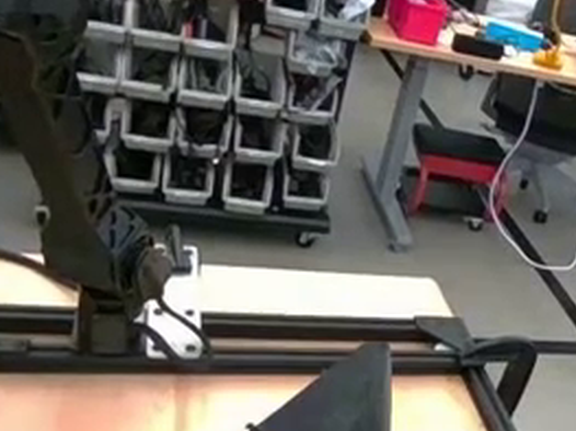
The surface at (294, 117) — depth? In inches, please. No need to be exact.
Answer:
91 inches
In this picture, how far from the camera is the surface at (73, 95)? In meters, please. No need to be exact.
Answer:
0.51 meters
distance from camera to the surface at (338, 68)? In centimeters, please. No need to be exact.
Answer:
225 centimeters
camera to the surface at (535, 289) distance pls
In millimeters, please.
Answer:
2562 millimeters
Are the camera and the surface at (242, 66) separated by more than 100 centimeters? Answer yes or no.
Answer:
yes
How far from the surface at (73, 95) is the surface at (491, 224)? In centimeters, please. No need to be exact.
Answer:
262 centimeters
